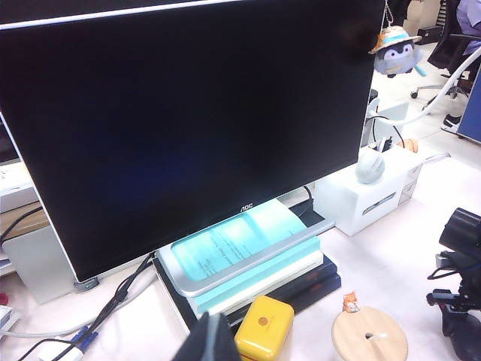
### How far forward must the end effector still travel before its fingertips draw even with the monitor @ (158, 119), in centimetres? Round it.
~33 centimetres

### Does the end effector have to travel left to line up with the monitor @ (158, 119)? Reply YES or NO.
YES

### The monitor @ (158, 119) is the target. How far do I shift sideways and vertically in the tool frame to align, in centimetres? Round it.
10 centimetres to the left, 5 centimetres down

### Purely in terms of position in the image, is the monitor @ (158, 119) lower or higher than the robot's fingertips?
higher

